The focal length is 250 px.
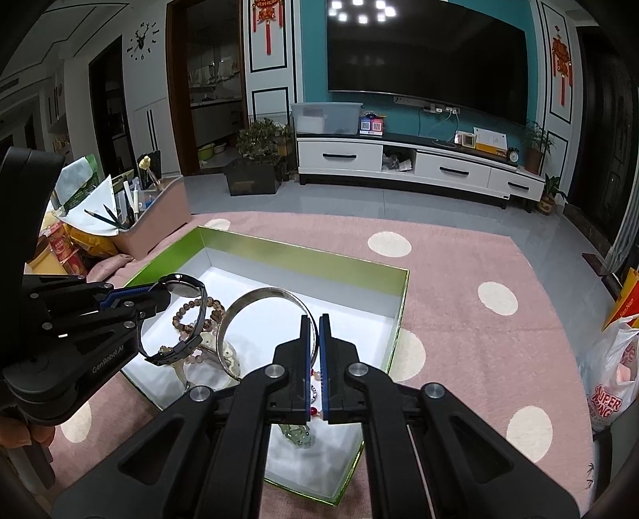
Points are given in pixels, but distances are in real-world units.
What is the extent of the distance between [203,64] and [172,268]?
4420 mm

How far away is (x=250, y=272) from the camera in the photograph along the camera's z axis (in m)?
0.32

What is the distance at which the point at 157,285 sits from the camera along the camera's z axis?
0.523ft

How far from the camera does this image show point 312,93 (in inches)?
64.48

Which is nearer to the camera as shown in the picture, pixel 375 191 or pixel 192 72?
pixel 375 191

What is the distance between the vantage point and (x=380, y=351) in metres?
0.23

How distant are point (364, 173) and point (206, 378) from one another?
1681 millimetres

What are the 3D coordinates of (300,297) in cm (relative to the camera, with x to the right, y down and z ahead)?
(-1.8, 4.7, 29.8)

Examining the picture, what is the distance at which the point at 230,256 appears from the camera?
316mm

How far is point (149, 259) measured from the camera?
37.4cm

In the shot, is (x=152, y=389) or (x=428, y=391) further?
(x=152, y=389)

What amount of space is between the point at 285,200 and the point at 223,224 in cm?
121.0

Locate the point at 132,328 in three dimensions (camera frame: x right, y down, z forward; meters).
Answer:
(-0.098, 0.037, 0.100)

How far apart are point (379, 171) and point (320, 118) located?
56.4 cm

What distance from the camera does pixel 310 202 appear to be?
1583 mm

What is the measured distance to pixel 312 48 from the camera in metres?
1.38

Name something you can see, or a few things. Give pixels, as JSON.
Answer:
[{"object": "silver bangle", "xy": [255, 298]}, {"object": "watch", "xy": [191, 315]}, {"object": "plastic bag", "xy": [611, 379]}]

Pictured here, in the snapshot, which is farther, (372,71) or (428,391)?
(372,71)
